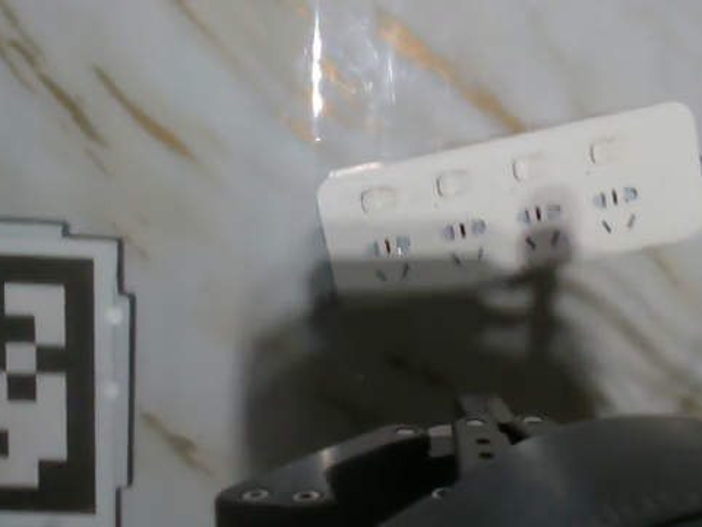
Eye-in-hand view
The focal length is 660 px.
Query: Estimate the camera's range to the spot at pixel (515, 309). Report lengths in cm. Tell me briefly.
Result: Estimated at 39.3 cm.
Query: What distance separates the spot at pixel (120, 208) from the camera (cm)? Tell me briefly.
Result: About 38.3 cm.
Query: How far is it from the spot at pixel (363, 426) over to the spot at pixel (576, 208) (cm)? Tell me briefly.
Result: I'd say 17.8 cm.
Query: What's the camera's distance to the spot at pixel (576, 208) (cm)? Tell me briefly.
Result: It's about 35.7 cm away.
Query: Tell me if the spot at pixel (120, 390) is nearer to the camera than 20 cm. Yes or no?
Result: no
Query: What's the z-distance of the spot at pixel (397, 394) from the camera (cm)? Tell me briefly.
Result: 39.8 cm, roughly.
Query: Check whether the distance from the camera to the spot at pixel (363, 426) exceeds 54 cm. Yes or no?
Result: no
